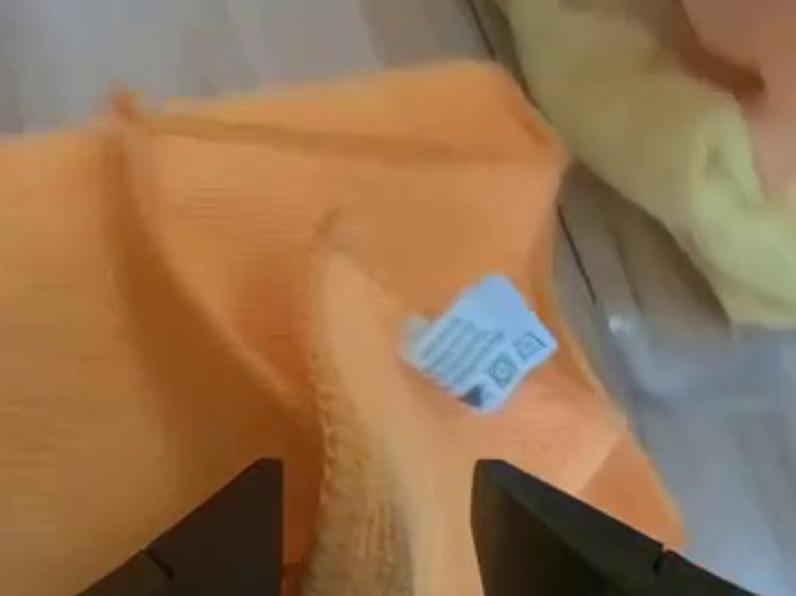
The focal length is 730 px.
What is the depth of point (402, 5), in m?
0.204
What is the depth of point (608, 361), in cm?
21.3
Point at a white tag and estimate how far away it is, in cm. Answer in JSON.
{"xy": [474, 339], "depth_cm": 12.8}
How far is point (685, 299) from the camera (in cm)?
24.3
